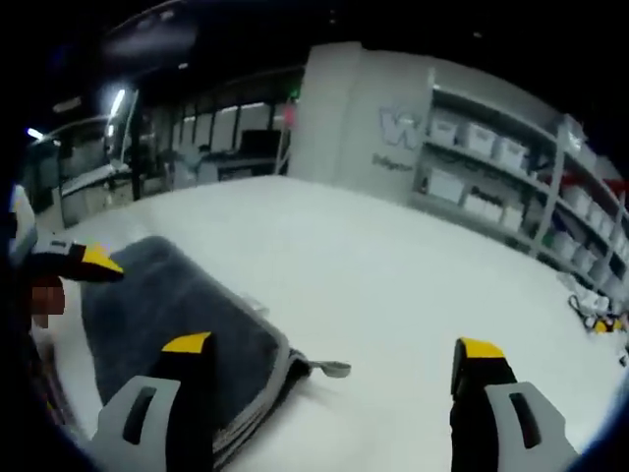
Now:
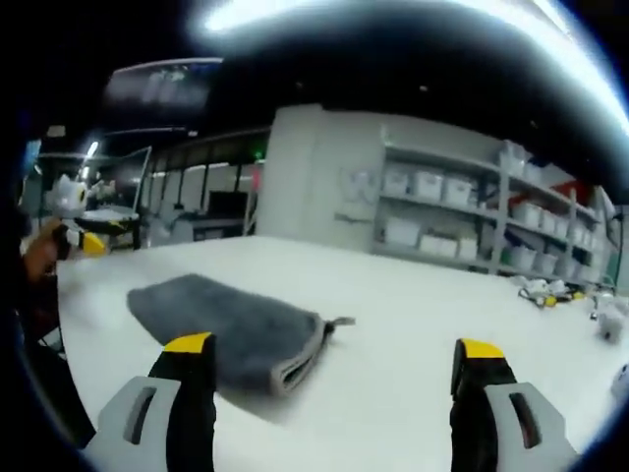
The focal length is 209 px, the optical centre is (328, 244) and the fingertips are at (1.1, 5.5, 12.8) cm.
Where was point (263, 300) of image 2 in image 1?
[210, 291]
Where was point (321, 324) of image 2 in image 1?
[286, 358]
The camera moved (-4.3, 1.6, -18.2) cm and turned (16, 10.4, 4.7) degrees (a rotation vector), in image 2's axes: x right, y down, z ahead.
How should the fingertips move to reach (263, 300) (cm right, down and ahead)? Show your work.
Same point in image 1: (210, 291)
Lens distortion: too large to triangulate
Estimated depth ≈ 32.3 cm
Right of the camera ≈ -10.6 cm
Down from the camera ≈ 9.2 cm
From the fingertips = (right, down, depth) - fingertips = (-10.6, 9.2, 32.3) - (1.1, 5.5, 12.8) = (-11.7, 3.7, 19.5) cm
Would the fingertips close on that exact spot? no
